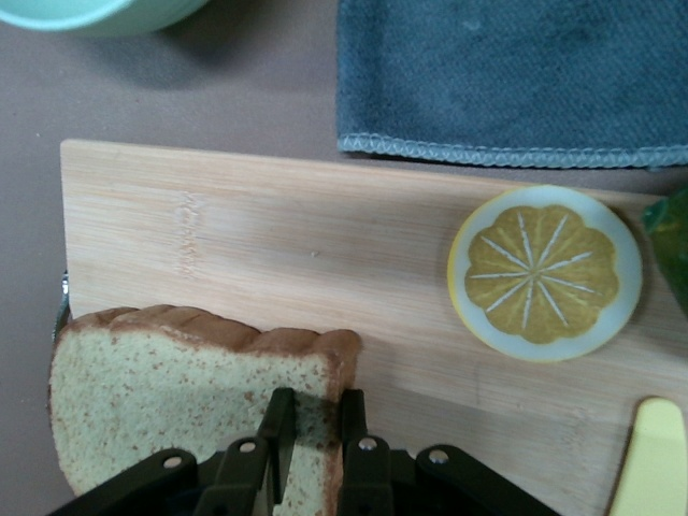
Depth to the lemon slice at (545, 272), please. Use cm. 13.4cm
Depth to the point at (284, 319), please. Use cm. 16.9cm
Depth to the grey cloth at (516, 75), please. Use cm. 13.6cm
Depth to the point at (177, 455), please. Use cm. 11.1cm
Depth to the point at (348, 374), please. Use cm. 15.8cm
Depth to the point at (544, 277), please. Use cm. 13.4cm
